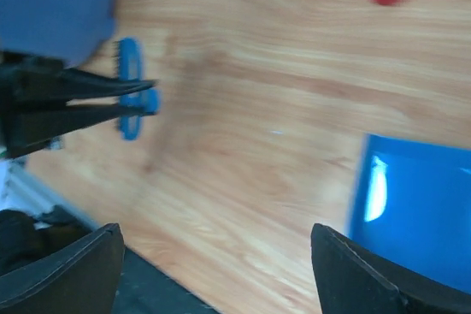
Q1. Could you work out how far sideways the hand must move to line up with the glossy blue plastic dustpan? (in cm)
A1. 18.8 centimetres right.

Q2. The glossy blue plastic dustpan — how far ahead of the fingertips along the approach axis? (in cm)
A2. 9.4 centimetres.

